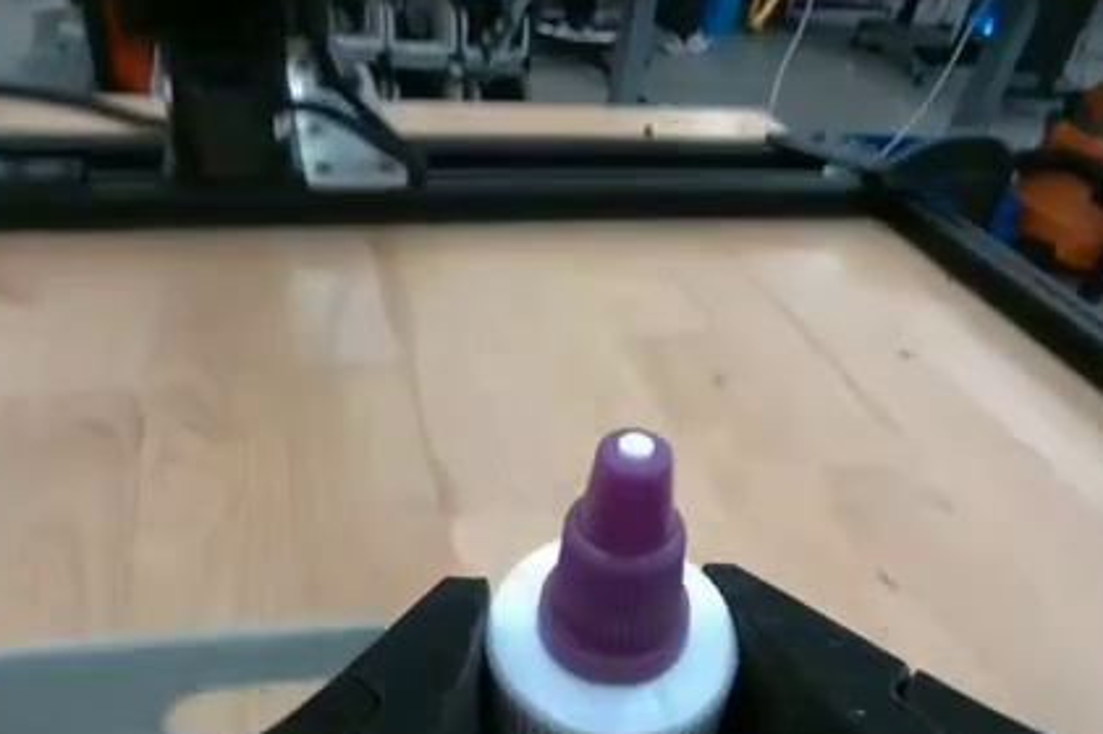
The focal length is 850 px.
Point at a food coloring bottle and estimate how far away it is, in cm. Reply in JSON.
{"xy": [609, 664], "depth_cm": 8.1}
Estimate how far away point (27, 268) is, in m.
0.36
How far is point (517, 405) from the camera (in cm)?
32.1
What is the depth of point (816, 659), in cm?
7.5
